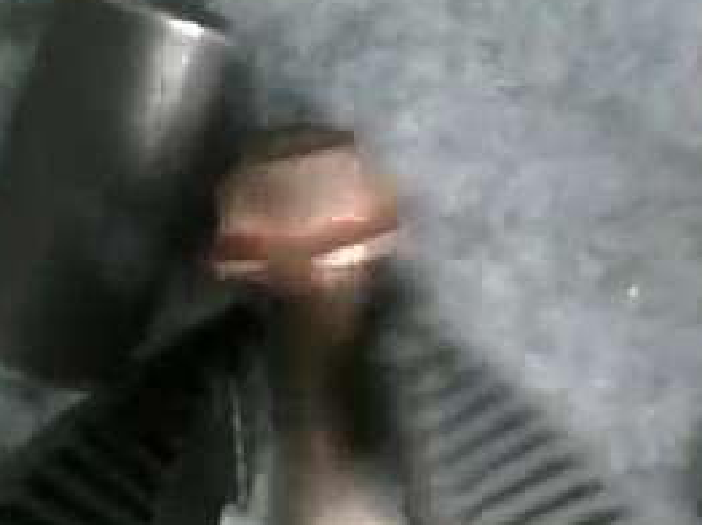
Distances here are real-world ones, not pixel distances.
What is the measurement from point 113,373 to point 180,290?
1.2 cm

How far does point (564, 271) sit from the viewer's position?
12.0cm

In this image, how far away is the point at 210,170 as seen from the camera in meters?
0.11

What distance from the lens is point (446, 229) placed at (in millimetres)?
117

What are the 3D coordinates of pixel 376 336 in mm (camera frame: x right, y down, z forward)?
(2, 7, 114)

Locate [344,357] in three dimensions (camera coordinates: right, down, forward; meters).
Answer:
(-0.001, 0.009, 0.112)

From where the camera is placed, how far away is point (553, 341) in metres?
0.12

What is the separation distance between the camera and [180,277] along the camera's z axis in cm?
11.7

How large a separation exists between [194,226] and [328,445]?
24mm

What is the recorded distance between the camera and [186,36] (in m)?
0.10

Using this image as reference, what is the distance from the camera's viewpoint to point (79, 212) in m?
0.10

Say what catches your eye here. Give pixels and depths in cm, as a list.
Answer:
- black sleeve (100, 183): 10.2 cm
- copper bolt (312, 234): 10.5 cm

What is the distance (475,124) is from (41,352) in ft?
0.15

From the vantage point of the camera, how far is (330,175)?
0.10 meters
